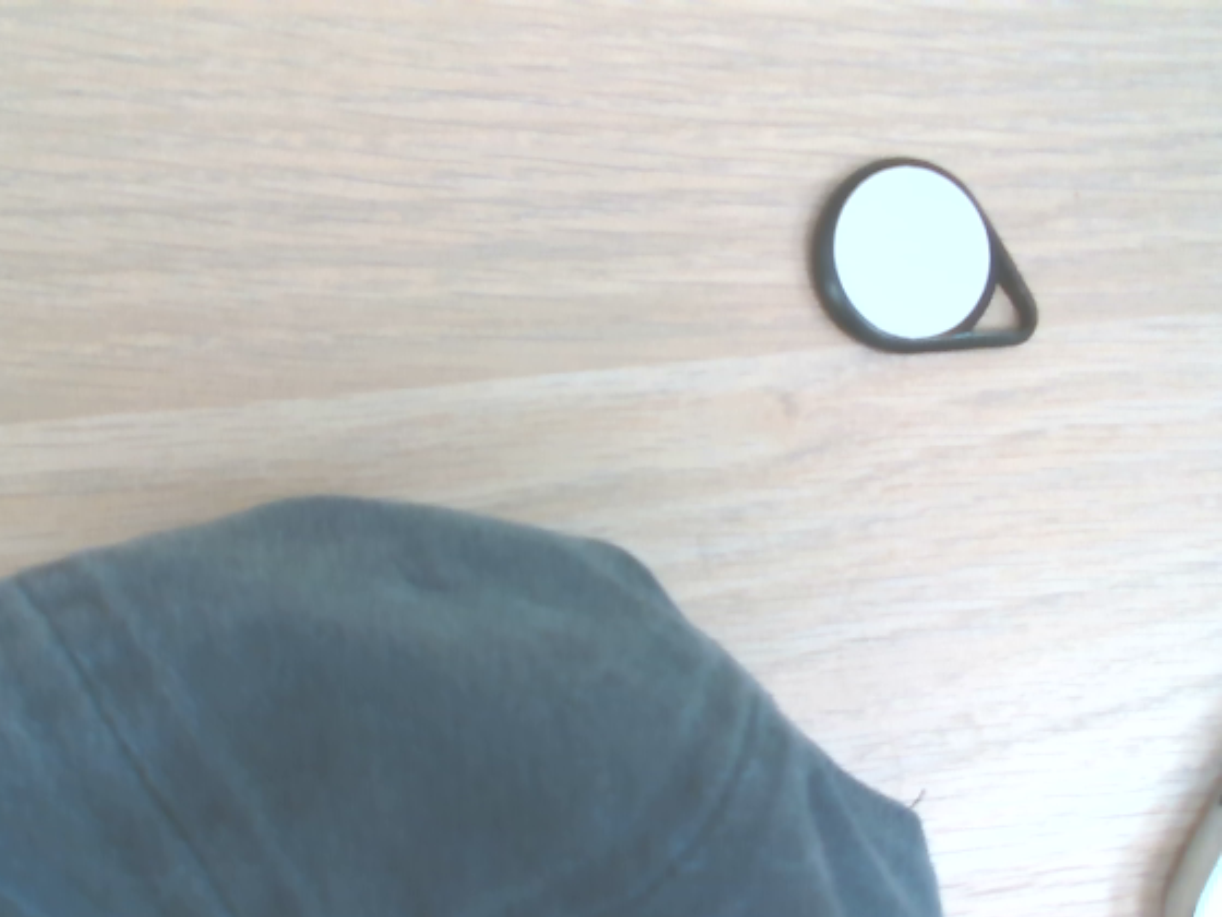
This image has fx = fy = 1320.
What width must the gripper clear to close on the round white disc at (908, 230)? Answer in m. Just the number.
0.03
